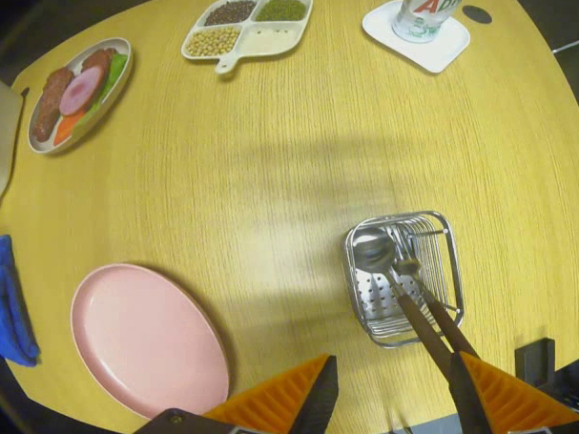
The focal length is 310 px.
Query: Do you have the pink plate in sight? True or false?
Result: True.
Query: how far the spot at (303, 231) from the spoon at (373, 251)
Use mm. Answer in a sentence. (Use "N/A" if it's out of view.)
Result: The segment joining the spot at (303, 231) and the spoon at (373, 251) has a length of 72 mm.
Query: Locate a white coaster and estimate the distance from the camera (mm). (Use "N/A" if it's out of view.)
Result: (419, 42), 334 mm
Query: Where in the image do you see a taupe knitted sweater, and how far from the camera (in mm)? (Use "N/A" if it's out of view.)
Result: N/A
